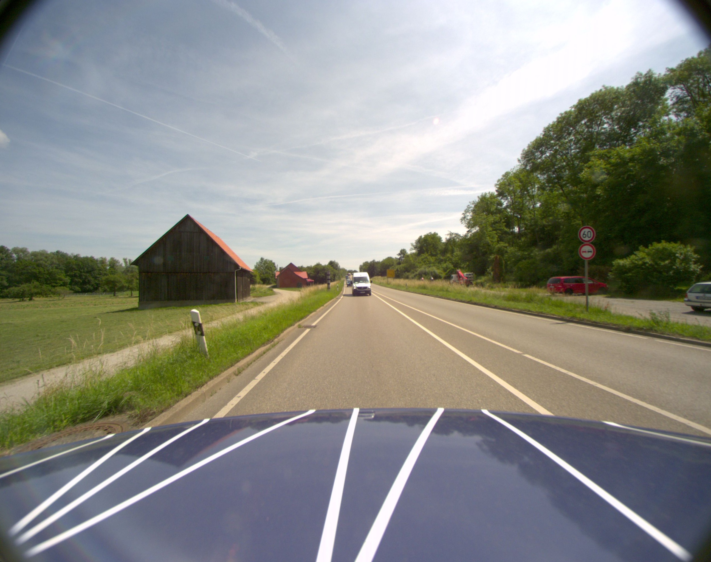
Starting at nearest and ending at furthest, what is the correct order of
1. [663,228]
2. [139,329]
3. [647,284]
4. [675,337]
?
[675,337] < [139,329] < [647,284] < [663,228]

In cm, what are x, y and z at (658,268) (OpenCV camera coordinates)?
(2081, -107, 1725)

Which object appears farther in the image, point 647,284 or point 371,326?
point 647,284

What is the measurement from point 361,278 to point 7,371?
24.8 m

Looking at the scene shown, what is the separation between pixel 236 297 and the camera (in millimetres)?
31069

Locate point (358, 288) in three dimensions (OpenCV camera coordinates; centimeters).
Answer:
(19, 54, 2718)

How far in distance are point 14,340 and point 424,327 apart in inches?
887

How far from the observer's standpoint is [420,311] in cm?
1292

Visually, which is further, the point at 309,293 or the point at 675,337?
the point at 309,293

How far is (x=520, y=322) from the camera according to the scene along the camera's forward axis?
9.15 metres

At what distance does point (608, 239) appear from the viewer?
30.0 metres

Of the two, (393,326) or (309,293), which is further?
(309,293)

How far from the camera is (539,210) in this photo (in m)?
53.8

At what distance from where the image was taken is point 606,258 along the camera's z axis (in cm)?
2943

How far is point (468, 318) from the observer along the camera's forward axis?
10375 mm

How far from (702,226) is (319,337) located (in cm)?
3431

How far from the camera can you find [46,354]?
10.7 metres

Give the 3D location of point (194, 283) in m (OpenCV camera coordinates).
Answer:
(-19.40, -0.04, 29.88)

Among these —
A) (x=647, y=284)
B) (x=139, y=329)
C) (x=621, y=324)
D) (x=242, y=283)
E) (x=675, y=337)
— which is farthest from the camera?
(x=242, y=283)

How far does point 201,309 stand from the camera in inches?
1041

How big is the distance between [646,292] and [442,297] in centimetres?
1465

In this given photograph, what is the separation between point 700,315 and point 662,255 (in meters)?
8.58

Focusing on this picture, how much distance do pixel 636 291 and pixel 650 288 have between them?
158cm
